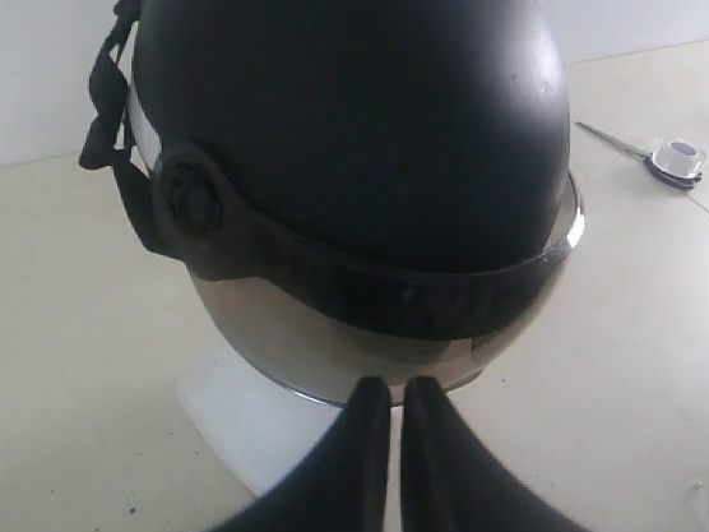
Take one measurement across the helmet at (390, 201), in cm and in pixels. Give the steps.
Real size ~ 22.5 cm
Edges: (124, 201), (579, 201)
Size in the image = 579 - 124 = 455 px
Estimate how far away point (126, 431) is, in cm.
50.8
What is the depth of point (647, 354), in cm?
68.7
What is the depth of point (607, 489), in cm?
56.0
